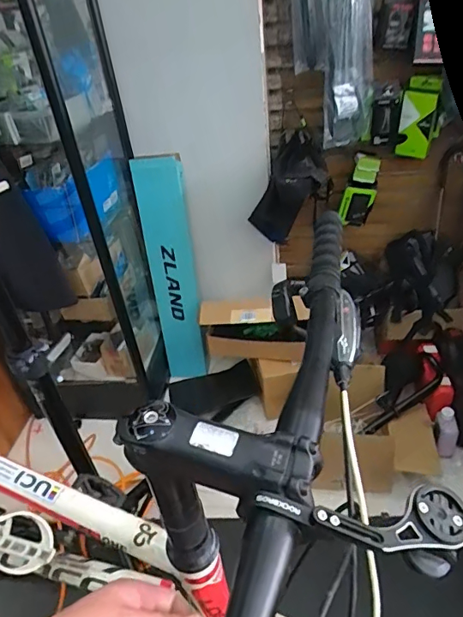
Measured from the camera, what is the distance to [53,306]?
1523 millimetres

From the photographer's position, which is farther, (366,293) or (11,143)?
(366,293)

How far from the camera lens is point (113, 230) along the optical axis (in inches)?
62.71

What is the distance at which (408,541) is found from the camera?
0.262 m

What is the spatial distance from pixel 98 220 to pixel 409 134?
1.052m

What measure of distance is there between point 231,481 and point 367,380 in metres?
1.414

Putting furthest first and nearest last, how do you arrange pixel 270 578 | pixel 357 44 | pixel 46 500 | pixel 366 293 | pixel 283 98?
1. pixel 366 293
2. pixel 283 98
3. pixel 357 44
4. pixel 46 500
5. pixel 270 578

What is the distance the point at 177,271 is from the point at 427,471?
1.095 m

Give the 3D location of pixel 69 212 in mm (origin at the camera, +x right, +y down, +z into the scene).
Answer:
(-729, -429, 2143)

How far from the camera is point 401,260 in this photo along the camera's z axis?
177.0 centimetres

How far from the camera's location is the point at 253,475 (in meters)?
0.283

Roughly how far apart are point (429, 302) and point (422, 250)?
8.16 inches

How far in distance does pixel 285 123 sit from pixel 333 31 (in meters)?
0.315

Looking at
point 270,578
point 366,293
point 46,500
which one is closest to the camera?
point 270,578

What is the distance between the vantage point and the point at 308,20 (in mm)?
1428

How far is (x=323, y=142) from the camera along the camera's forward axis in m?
1.544

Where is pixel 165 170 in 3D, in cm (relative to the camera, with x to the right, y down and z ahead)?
(-21.6, -45.5, 157.1)

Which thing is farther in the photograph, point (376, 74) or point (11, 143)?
point (376, 74)

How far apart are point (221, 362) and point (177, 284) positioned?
1.261ft

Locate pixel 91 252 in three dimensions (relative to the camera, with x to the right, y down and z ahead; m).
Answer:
(-0.464, -0.186, 1.582)

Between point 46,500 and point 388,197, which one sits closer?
point 46,500

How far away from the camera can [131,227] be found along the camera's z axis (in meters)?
1.755

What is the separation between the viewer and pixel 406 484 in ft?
5.043
